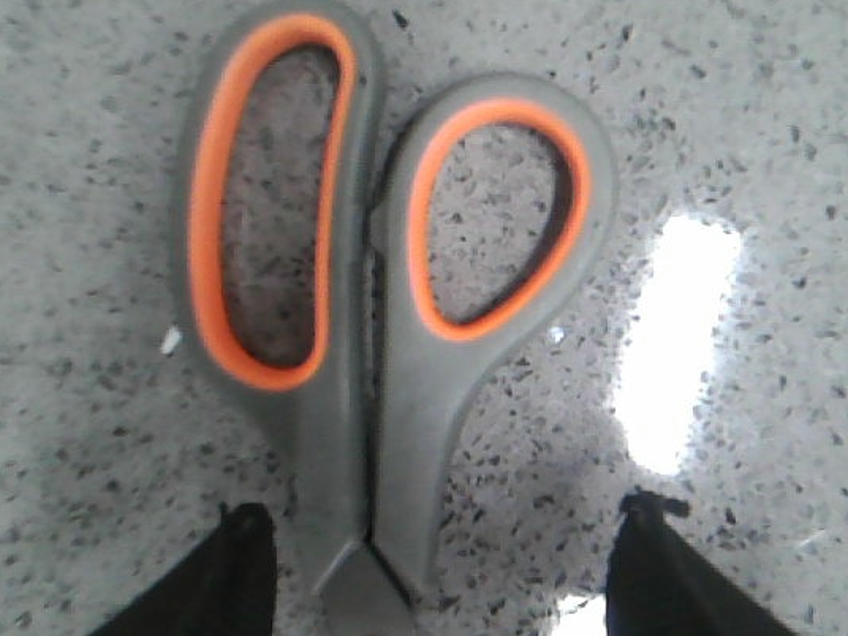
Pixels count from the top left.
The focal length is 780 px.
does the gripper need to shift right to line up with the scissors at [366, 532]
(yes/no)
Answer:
No
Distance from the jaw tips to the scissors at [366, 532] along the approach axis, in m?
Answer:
That'd be 0.026 m.
